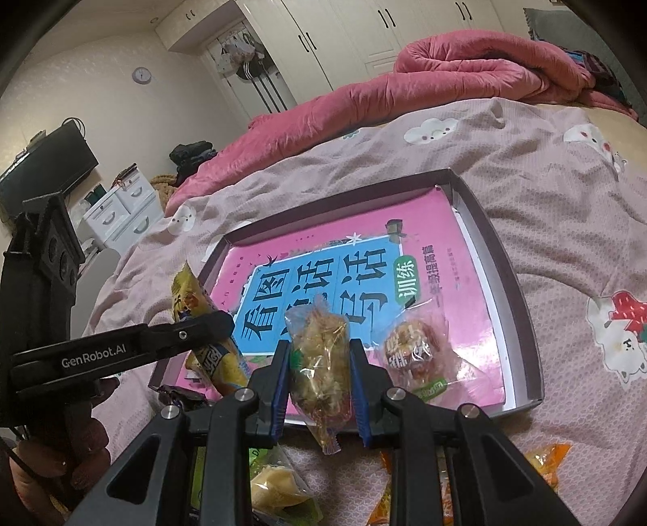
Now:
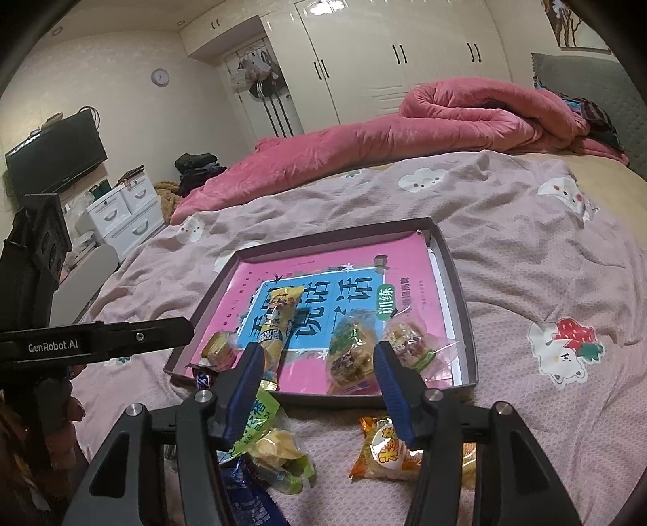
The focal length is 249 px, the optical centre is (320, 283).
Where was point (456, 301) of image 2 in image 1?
[499, 274]
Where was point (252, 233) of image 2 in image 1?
[243, 212]
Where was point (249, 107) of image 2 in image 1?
[238, 90]
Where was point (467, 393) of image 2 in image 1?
[526, 410]
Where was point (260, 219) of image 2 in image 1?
[252, 195]
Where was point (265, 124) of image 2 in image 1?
[258, 104]
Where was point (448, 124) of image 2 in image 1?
[449, 75]
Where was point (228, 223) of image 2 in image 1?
[218, 206]
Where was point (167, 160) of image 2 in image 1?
[160, 155]
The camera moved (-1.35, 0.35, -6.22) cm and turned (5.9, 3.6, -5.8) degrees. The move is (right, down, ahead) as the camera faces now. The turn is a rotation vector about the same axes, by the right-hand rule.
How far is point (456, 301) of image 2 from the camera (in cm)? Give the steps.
Same point in image 1: (499, 274)
Lens distortion: too large to triangulate
Estimated depth ≈ 20.3 cm
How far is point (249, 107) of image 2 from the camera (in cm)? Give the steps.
Same point in image 1: (238, 90)
Lens distortion: too large to triangulate
Estimated depth ≈ 264.6 cm
